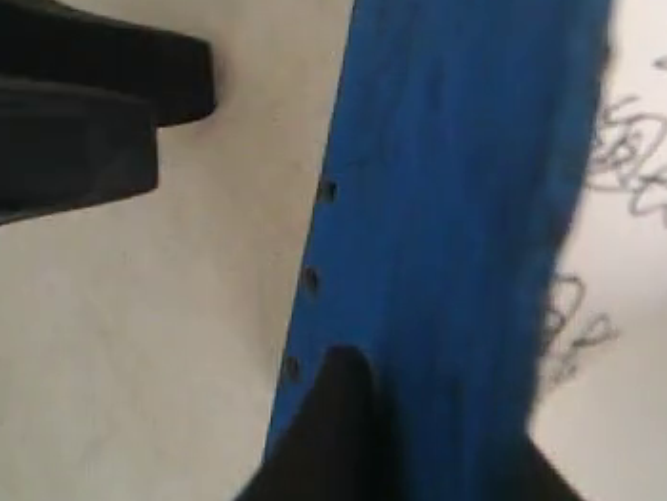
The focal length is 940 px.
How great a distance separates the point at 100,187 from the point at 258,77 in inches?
2.37

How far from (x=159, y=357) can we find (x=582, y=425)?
0.485ft

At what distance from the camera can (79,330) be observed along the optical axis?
0.323m

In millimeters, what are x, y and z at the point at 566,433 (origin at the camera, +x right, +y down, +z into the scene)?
(42, 33, 171)

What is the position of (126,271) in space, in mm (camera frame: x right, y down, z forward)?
(-64, 6, 301)

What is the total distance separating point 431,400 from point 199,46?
195mm

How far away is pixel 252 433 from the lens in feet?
0.802

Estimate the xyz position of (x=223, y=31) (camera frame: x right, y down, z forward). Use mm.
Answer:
(-31, -63, 267)

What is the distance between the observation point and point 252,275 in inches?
9.81

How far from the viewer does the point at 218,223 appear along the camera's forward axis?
26.3 cm

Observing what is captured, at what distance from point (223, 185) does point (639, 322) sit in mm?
136

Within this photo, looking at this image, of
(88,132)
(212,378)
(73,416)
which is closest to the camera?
(88,132)

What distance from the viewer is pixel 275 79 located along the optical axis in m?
0.248

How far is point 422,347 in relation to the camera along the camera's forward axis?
9.4cm

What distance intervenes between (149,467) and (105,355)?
0.043 metres

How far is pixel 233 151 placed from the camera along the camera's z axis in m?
0.260

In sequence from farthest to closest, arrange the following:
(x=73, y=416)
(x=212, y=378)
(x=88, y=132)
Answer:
(x=73, y=416) → (x=212, y=378) → (x=88, y=132)

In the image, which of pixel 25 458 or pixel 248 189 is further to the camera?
pixel 25 458

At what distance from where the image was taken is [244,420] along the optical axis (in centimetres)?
24.8

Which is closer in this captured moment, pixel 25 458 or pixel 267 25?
pixel 267 25

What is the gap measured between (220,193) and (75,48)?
0.177 ft

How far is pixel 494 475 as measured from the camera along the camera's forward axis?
8.0 cm

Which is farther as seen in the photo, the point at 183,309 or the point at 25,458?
the point at 25,458
